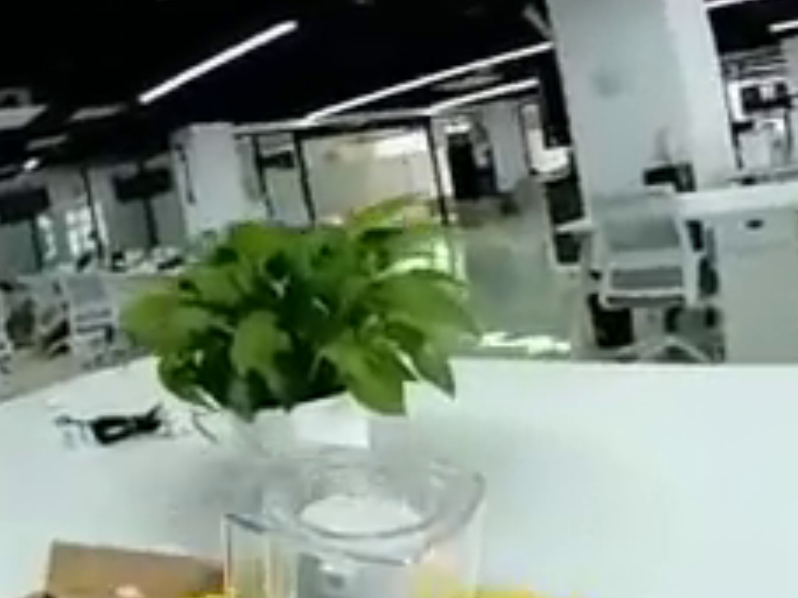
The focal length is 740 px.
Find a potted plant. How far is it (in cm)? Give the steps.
Position in the image: (295, 316)
Opposite edges: (147, 346), (462, 297)
Span in the image = sqrt((462 - 147)**2 + (346 - 297)**2) = 319 px
Actual span ~ 34.2 cm
Depth = focal length * actual span / span in the image = 740 * 34.2 / 319 = 79.3 cm
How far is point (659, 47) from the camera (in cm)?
501.2
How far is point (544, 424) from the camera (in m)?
0.893
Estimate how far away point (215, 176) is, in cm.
586.6
